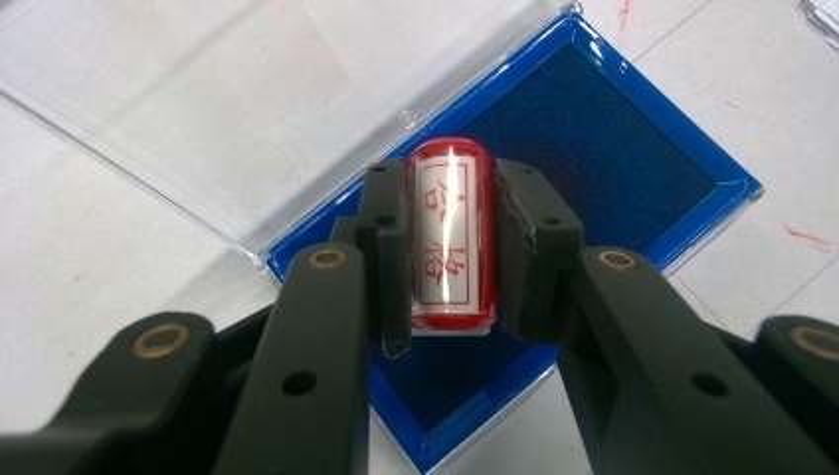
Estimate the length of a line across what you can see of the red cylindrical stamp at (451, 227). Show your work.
True span: about 4.7 cm
Opposite edges: (448, 139), (455, 329)
Apparent span = sqrt((455 - 448)^2 + (329 - 139)^2) = 190 px
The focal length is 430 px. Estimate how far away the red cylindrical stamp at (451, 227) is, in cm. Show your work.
Distance from the camera = focal length * true span / apparent span = 430 * 4.7 / 190 = 10.6 cm
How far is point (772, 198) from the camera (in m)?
0.14
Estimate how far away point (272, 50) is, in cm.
17.0
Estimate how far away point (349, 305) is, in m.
0.07
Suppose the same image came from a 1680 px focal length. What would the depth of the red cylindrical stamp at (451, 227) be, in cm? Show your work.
Distance from the camera = focal length * true span / apparent span = 1680 * 4.7 / 190 = 41.6 cm
